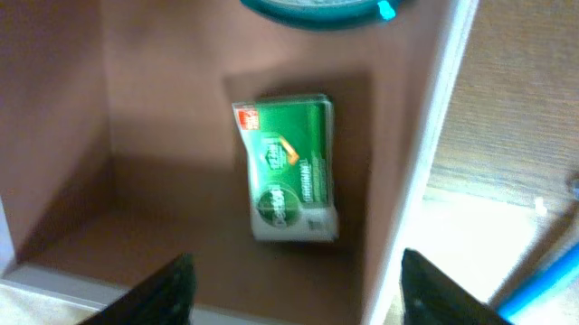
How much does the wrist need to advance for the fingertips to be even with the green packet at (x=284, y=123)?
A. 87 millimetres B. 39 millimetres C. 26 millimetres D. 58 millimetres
A
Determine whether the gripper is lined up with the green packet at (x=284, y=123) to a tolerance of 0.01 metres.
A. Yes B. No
B
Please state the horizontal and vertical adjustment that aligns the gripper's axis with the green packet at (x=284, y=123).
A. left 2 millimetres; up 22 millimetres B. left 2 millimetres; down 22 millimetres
A
